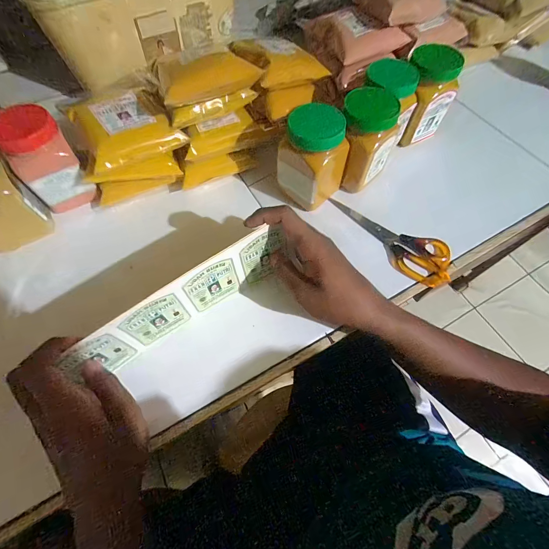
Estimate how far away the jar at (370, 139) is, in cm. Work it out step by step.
Endpoints: (362, 86), (360, 191)
True size ≈ 13.2 cm
Size in pixels = sqrt((362 - 360)^2 + (191 - 86)^2) = 105 px
Focal length ≈ 290 px
Depth = focal length * true size / size in pixels = 290 * 13.2 / 105 = 36.5 cm
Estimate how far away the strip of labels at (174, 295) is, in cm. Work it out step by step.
Endpoints: (64, 369), (278, 235)
True size ≈ 25.0 cm
Size in pixels = sqrt((278 - 64)^2 + (369 - 235)^2) = 252 px
Depth = focal length * true size / size in pixels = 290 * 25.0 / 252 = 28.8 cm
